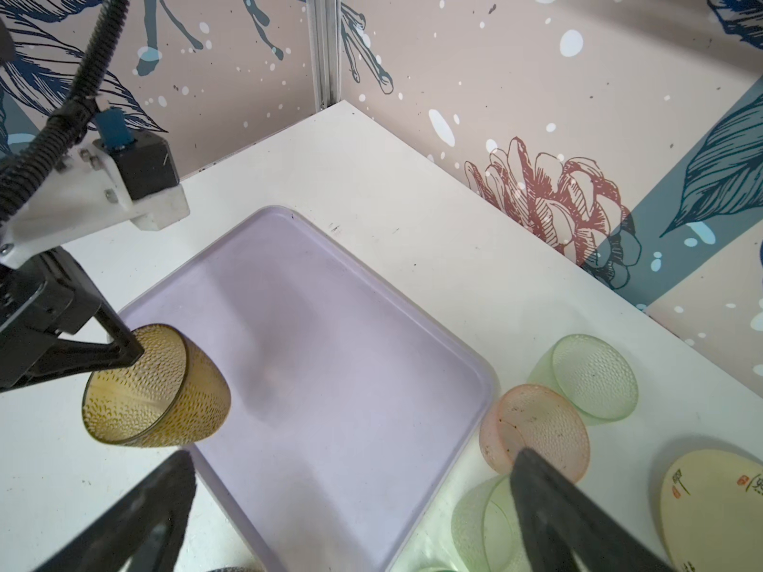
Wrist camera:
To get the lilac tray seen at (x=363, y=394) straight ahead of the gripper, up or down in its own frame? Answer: Down.
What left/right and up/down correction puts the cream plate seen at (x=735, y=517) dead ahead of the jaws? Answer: 0.351 metres right, then 0.226 metres down.
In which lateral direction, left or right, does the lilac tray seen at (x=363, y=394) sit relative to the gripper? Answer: Right.
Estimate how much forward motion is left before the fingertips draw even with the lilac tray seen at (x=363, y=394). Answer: 0.197 metres.
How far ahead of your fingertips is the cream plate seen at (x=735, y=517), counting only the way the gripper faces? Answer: 0.105 metres.
